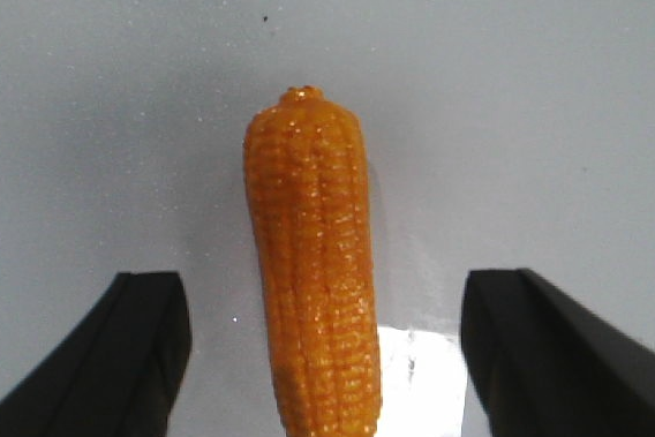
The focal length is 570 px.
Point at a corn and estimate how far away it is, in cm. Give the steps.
Location: (306, 155)
Edges: (262, 274), (371, 266)
Span in the image = sqrt((371 - 262)^2 + (274 - 266)^2) = 109 px
Actual span ≈ 3.7 cm
Distance = focal length * actual span / span in the image = 570 * 3.7 / 109 = 19.3 cm
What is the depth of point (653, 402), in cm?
7.0
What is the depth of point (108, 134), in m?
0.23
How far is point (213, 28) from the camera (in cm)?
23.2
